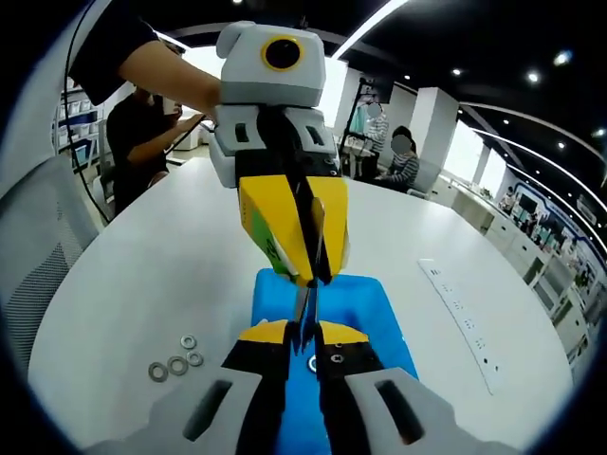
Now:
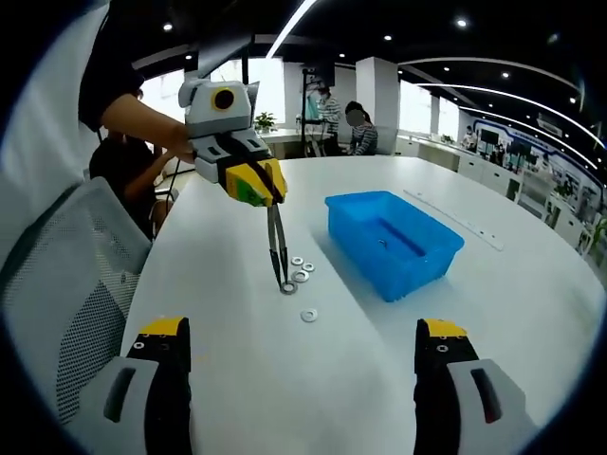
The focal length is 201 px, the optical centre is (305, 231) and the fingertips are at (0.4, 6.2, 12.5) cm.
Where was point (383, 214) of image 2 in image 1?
[362, 309]
